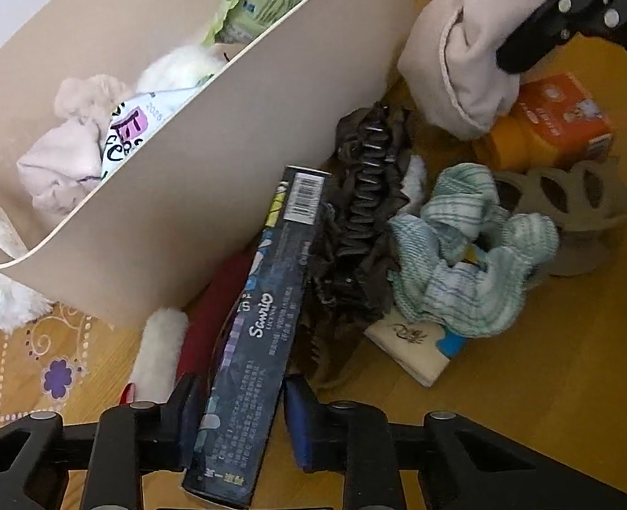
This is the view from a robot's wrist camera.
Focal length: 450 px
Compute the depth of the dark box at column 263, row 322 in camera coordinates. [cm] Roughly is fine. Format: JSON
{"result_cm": 14}
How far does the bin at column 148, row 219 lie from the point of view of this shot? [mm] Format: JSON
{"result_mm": 171}
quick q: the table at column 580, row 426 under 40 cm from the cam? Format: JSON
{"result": true}
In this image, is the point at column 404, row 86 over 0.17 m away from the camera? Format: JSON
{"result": true}
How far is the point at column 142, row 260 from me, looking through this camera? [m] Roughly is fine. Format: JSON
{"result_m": 0.18}
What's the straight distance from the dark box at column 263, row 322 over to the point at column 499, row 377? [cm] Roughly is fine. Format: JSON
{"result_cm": 12}
